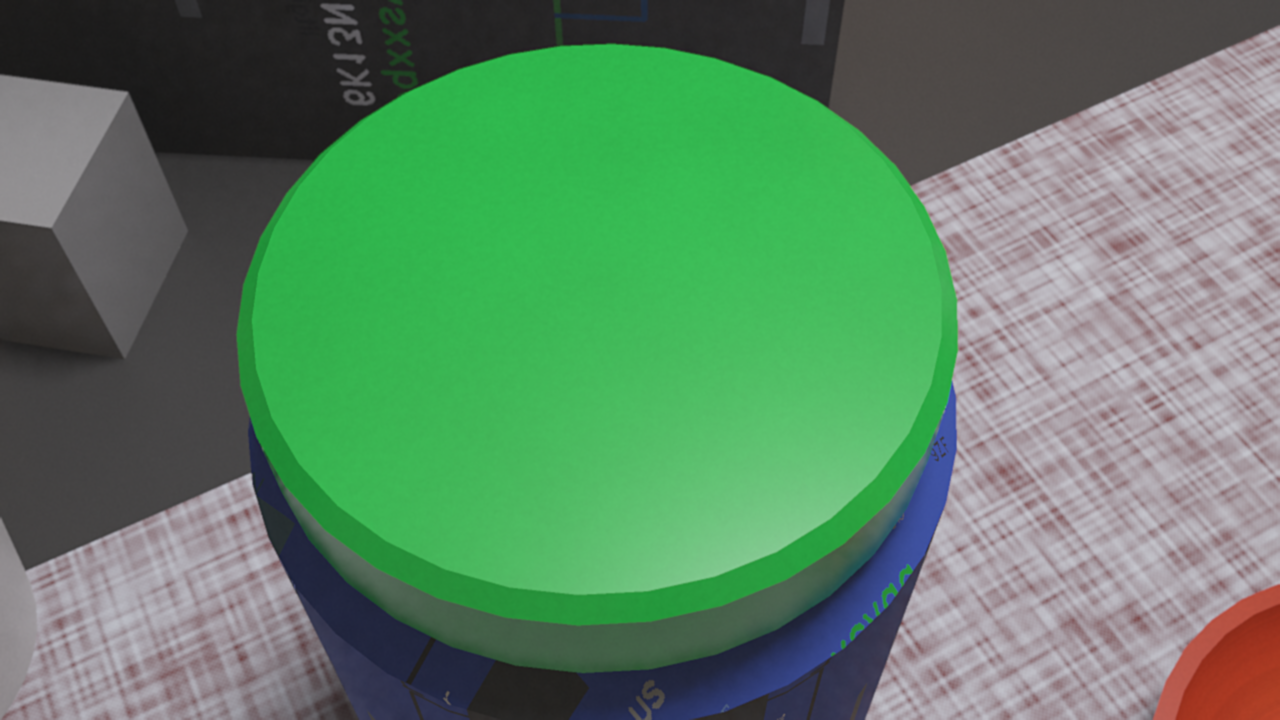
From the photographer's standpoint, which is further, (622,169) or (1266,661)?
(1266,661)

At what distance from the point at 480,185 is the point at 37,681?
146 millimetres

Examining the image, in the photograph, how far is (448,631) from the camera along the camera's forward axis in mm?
127

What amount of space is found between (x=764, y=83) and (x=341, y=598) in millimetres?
73

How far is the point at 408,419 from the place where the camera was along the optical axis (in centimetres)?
12.9

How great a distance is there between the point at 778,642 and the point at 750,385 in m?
0.026

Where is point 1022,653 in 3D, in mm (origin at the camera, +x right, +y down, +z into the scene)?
(67, 52, 238)

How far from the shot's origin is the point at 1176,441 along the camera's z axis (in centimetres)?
26.2

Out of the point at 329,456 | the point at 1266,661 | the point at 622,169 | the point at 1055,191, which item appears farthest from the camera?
the point at 1055,191

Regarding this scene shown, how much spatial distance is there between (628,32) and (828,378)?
0.154 m

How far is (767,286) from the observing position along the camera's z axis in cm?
13.8

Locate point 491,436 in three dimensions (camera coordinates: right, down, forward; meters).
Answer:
(-0.014, 0.007, 0.128)

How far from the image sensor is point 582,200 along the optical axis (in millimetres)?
145

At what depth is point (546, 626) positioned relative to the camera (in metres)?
0.120

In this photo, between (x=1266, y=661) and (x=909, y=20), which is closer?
(x=1266, y=661)

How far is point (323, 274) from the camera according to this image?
139 mm

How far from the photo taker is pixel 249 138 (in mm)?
302

